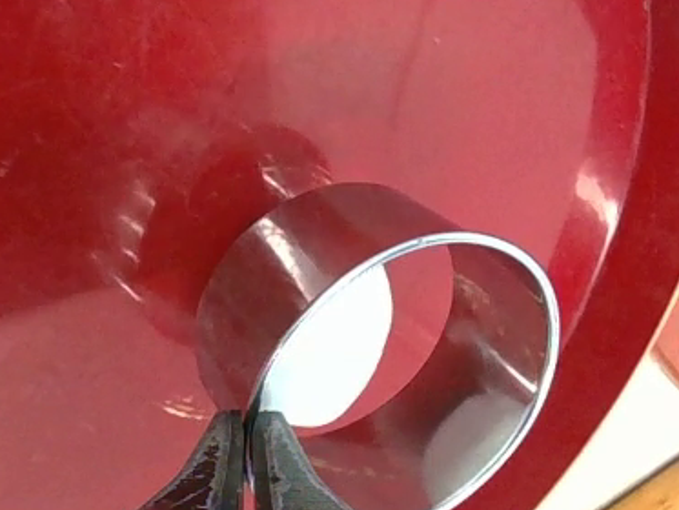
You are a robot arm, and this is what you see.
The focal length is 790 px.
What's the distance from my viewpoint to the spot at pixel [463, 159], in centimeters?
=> 22
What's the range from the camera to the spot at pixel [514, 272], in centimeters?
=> 17
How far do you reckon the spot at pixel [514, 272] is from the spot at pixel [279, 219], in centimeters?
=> 5
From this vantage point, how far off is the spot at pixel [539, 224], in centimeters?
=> 25
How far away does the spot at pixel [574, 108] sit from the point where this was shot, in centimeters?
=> 24
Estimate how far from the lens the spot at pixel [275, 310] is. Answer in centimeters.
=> 15
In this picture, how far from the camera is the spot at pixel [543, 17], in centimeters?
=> 21
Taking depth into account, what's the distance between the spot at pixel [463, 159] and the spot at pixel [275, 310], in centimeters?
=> 9
